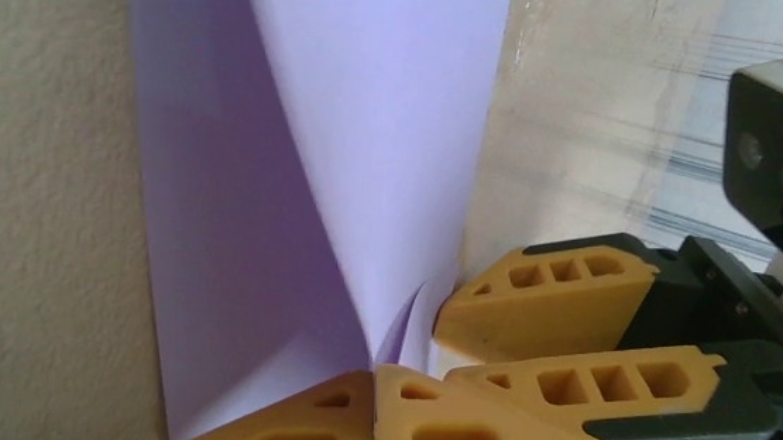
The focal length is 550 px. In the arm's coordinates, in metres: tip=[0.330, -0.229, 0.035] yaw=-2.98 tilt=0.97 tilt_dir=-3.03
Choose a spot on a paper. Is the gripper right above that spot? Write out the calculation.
Paper: pixel (344, 66)
Going straight down, the gripper lands at: (300, 350)
Offset right in the image ~ 0.015 m
Offset up in the image ~ 0.050 m
Image right, in the arm's axes = (cos(yaw), sin(yaw)) = (cos(-2.98), sin(-2.98)) = (-0.987, -0.161)
Image up, in the arm's axes = (-sin(yaw), cos(yaw)) = (0.161, -0.987)
Move = offset right * image right + offset up * image up = 0.015 * (-0.987, -0.161) + 0.050 * (0.161, -0.987) = (-0.007, -0.052) m
New position = tip + move = (0.330, -0.229) + (-0.007, -0.052) = (0.323, -0.281) m
Distance to move = sqrt((-0.007)**2 + (-0.052)**2) = 0.052 m
Lined up (within 0.02 m)? 0.052 >= 0.02, so no
